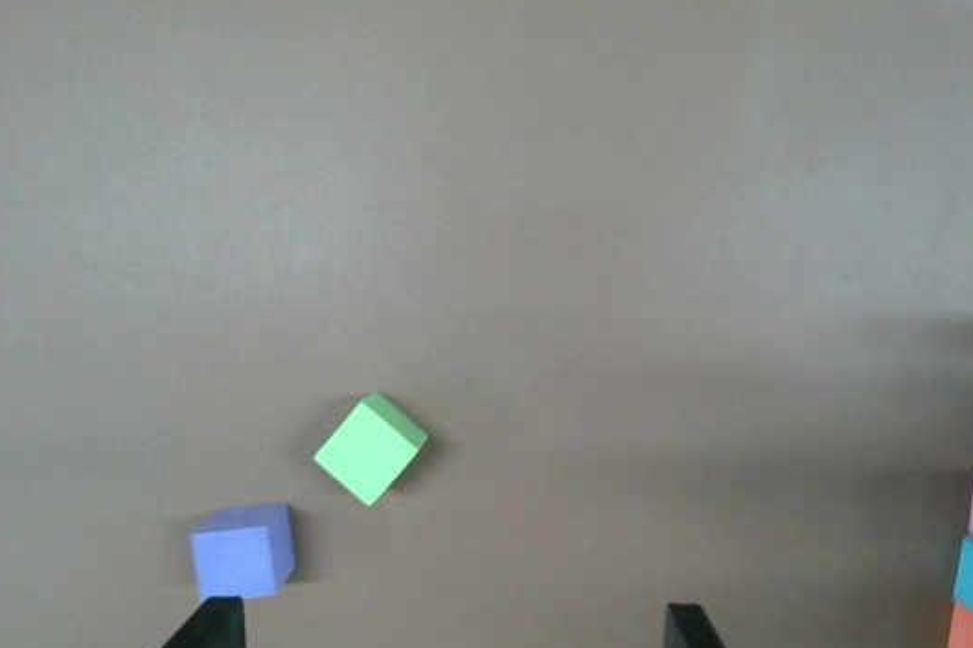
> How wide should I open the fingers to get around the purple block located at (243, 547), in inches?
3.1 inches
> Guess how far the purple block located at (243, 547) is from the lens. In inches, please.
22.5 inches
